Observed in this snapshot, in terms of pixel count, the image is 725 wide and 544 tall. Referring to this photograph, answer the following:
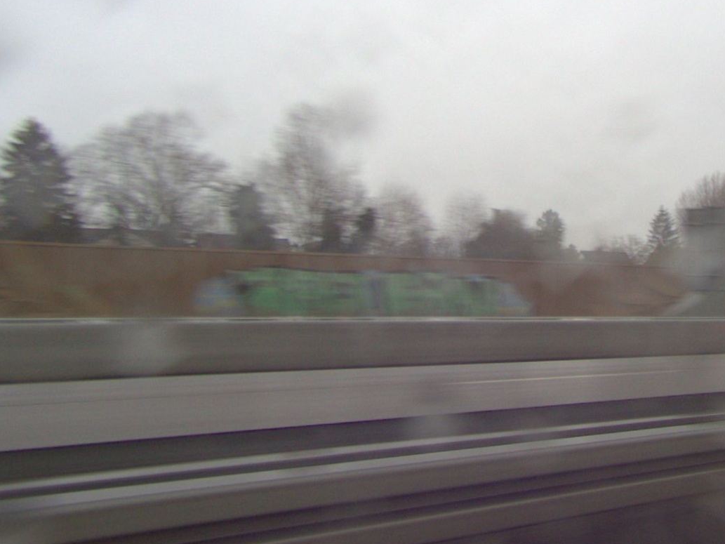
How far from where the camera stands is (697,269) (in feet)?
84.5

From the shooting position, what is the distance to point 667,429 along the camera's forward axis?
3.56 meters

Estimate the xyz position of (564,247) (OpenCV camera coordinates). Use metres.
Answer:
(18.69, -2.25, 62.13)

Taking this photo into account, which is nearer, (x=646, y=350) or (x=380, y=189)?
(x=646, y=350)

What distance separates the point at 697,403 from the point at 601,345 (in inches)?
60.5

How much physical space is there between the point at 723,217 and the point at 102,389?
88.1ft

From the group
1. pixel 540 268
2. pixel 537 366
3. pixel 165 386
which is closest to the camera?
pixel 165 386

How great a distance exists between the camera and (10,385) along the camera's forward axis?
231cm

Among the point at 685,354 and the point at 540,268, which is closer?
the point at 685,354

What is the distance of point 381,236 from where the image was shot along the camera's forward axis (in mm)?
60576

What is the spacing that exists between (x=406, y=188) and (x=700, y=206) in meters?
41.6

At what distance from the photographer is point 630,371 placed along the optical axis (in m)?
3.39

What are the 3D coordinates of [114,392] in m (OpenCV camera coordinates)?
(-0.82, 0.39, 2.50)

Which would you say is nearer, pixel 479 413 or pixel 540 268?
pixel 479 413

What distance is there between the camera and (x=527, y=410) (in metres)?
3.70

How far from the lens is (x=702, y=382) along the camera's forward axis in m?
4.12

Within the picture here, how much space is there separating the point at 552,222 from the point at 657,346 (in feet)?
222

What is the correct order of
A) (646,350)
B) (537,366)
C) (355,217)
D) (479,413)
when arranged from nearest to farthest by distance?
(537,366) → (646,350) → (479,413) → (355,217)

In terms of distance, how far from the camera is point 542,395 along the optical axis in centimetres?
356

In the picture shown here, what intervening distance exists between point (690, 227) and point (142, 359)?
27720mm

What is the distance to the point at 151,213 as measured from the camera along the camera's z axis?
60.1 metres

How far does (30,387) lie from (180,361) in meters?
0.43

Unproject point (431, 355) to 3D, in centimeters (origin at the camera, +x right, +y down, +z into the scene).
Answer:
(29, 34, 287)
